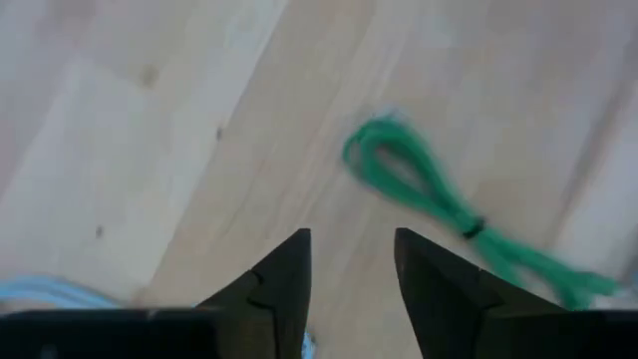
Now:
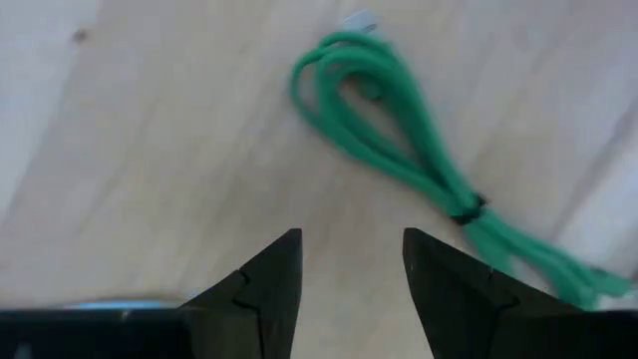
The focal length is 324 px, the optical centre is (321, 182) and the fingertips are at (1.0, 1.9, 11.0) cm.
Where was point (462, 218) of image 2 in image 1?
[468, 234]
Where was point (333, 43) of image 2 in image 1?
[369, 126]
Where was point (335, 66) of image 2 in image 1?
[371, 139]
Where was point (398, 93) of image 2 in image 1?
[412, 151]
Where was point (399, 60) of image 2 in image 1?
[412, 133]
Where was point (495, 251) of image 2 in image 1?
[498, 260]
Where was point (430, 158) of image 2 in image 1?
[439, 192]
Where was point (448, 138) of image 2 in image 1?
[452, 179]
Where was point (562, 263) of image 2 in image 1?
[556, 268]
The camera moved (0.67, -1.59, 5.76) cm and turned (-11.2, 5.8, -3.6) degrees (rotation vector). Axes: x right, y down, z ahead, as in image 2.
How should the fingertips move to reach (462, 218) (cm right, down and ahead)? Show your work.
Same point in image 1: (468, 234)
Lens distortion: small
Without the rotation = (468, 234) rotated by (11.2, -5.8, 3.6) degrees = (427, 177)
Shift in y = 177 - 218 = -41 px
Pixels from centre = 177 - 182 = -5 px
Depth = (focal length * move down - pixels from centre * move ahead) / shift = (324 * (-1.59) - (-5) * 5.76) / (-41) = (-515.16 - (-28.8)) / (-41) = -486.36 / (-41) = 11.9 cm
Right of the camera = (x - centre x) * depth / focal length = (462 - 321) * 11.9 / 324 = 5.2 cm
Down from the camera = (y - centre y) * depth / focal length = (218 - 182) * 11.9 / 324 = 1.3 cm
From the fingertips = (right, down, depth) - fingertips = (5.2, 1.3, 11.9) - (1.0, 1.9, 11.0) = (4.2, -0.6, 0.9) cm
If I closed now, would that point be between the fingertips? maybe
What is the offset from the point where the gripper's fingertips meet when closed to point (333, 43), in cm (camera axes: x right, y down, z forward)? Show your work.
Same point in image 1: (369, 126)
Lens distortion: small
Without the rotation = (369, 126) rotated by (11.2, -5.8, 3.6) degrees = (343, 61)
Shift in y = 61 - 43 = 18 px
Pixels from centre = 61 - 182 = -121 px
Depth = (focal length * move down - pixels from centre * move ahead) / shift = (324 * (-1.59) - (-121) * 5.76) / 18 = (-515.16 - (-696.96)) / 18 = 181.8 / 18 = 10.1 cm
Right of the camera = (x - centre x) * depth / focal length = (333 - 321) * 10.1 / 324 = 0.4 cm
Down from the camera = (y - centre y) * depth / focal length = (43 - 182) * 10.1 / 324 = -4.3 cm
From the fingertips = (right, down, depth) - fingertips = (0.4, -4.3, 10.1) - (1.0, 1.9, 11.0) = (-0.6, -6.2, -0.9) cm
If I closed now, would that point be between the fingertips? no
